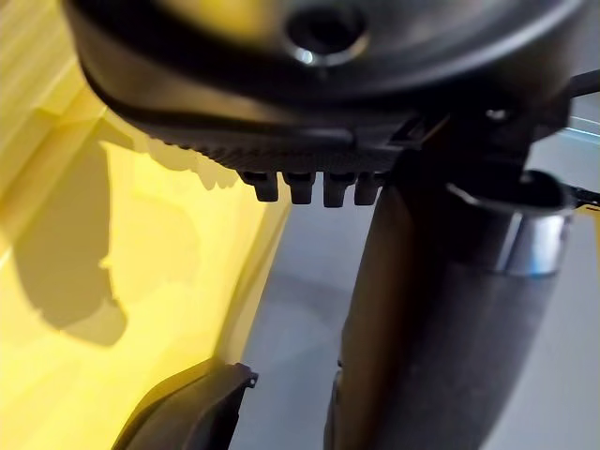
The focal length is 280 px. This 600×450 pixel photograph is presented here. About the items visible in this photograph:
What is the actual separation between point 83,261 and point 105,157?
0.042 metres

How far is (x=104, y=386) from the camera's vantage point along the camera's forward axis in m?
0.140

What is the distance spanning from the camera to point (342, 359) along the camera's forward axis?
0.078m

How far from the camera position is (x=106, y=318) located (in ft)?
0.429

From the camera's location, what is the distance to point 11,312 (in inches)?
3.41

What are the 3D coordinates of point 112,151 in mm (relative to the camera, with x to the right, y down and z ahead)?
(-78, -35, 109)

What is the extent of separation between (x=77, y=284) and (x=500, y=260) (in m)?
0.139

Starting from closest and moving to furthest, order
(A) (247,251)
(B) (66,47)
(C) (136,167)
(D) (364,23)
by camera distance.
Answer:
(D) (364,23) < (B) (66,47) < (C) (136,167) < (A) (247,251)

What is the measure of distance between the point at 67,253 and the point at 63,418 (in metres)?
0.075

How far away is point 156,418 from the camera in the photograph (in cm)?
18.6

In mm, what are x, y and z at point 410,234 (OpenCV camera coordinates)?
(17, -1, 49)

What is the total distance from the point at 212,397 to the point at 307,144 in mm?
252

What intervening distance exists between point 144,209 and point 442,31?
0.142 metres

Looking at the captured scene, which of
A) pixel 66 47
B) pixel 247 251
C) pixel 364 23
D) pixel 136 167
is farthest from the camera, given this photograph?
pixel 247 251

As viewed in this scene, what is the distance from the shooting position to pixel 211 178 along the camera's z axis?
0.200 meters

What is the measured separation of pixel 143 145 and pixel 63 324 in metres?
0.080

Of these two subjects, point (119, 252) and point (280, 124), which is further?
point (119, 252)

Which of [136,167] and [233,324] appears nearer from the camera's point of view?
[136,167]

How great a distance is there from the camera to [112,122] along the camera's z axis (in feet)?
0.346

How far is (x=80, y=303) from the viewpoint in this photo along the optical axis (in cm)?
11.3

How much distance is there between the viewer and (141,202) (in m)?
0.133

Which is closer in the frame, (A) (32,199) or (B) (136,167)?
(A) (32,199)

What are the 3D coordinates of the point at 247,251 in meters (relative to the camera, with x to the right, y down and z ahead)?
(-0.080, 0.015, 0.347)
